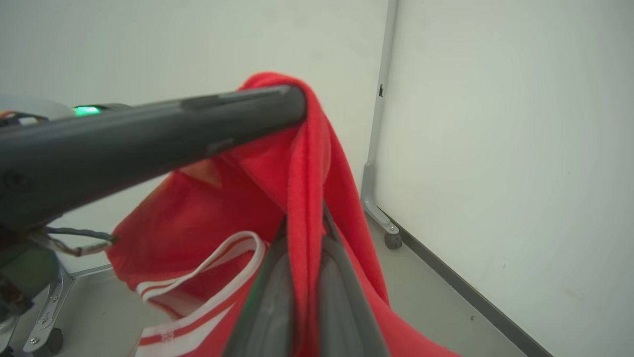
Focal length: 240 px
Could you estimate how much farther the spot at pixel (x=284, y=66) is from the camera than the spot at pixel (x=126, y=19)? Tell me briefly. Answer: Approximately 16.1 centimetres.
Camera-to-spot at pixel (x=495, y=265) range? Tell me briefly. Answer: About 59.0 centimetres.
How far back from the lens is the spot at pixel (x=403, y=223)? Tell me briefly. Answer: Approximately 87.7 centimetres.
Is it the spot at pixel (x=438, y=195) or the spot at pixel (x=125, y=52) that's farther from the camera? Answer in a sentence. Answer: My answer is the spot at pixel (x=438, y=195).
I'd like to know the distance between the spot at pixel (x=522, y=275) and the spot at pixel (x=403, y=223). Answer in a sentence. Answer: I get 38.5 centimetres.
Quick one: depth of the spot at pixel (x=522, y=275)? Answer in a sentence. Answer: The spot at pixel (x=522, y=275) sits about 53.4 centimetres away.
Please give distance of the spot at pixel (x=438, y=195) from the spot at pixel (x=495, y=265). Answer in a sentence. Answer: It comes to 23.1 centimetres.
